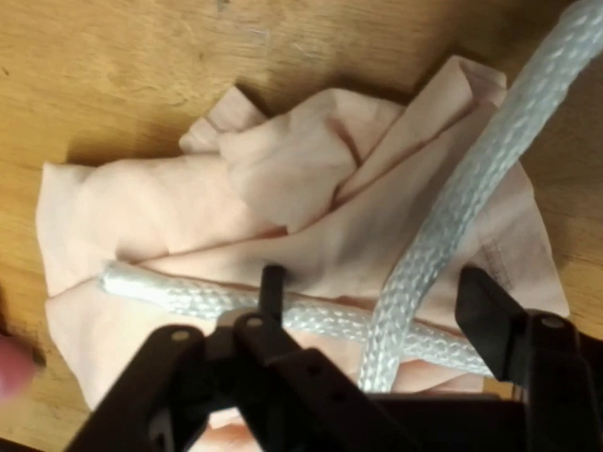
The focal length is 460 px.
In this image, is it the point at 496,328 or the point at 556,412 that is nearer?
the point at 556,412

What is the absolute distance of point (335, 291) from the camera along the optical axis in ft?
0.520

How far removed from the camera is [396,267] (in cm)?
15.3

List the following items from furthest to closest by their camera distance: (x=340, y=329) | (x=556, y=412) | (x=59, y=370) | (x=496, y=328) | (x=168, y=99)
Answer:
(x=59, y=370) > (x=168, y=99) > (x=340, y=329) > (x=496, y=328) > (x=556, y=412)

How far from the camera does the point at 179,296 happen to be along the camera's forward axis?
0.520ft

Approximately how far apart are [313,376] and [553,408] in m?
0.044

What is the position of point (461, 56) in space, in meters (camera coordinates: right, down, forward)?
(0.054, -0.058, 0.159)

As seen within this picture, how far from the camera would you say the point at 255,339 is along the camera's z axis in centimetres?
11.4

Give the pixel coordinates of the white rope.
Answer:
[466, 194]

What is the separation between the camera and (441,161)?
5.69 inches

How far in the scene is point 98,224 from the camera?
0.568 ft

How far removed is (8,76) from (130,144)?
0.057 meters

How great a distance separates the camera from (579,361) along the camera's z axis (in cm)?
10.0

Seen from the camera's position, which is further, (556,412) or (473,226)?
(473,226)

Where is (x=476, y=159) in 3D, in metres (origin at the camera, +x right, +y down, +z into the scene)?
(0.053, -0.020, 0.141)

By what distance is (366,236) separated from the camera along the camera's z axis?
0.486 feet

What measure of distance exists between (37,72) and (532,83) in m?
0.185

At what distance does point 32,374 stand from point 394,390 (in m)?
0.224
